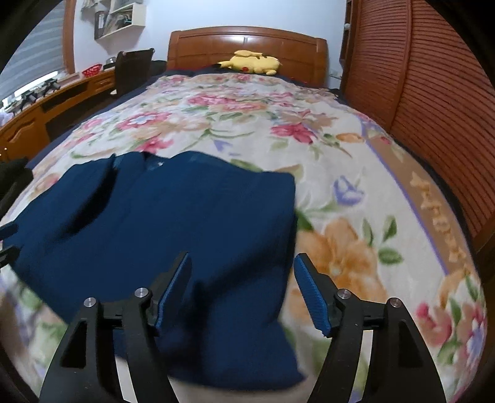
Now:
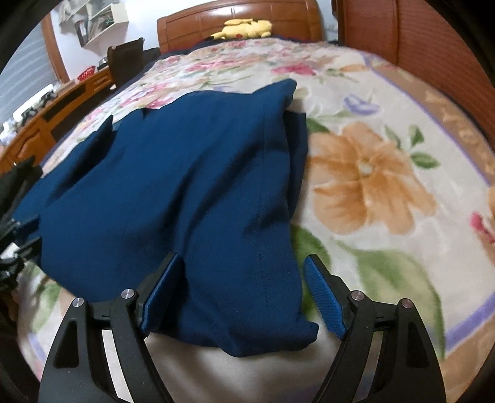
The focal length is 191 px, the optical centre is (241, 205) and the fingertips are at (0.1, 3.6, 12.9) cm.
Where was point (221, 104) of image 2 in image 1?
[223, 182]
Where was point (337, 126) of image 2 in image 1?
[321, 222]
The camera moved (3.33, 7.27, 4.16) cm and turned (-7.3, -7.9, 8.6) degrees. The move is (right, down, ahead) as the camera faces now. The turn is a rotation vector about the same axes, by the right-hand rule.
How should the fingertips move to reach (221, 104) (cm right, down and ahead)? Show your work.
In image 1: (223, 182)
Lens distortion: too large to triangulate
Estimated depth ≈ 21.7 cm
Right of the camera ≈ -2.6 cm
Down from the camera ≈ -12.7 cm
Offset = (right, down, depth) - fingertips = (-2.6, -12.7, 21.7) - (0.1, 3.6, 12.9) = (-2.7, -16.3, 8.8) cm
Between the fingers? no
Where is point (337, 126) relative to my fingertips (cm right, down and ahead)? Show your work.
In image 1: (321, 222)
Lens distortion: too large to triangulate
Estimated depth ≈ 20.4 cm
Right of the camera ≈ 12.0 cm
Down from the camera ≈ -10.0 cm
Offset = (right, down, depth) - fingertips = (12.0, -10.0, 20.4) - (0.1, 3.6, 12.9) = (11.9, -13.6, 7.5) cm
Between the fingers? no
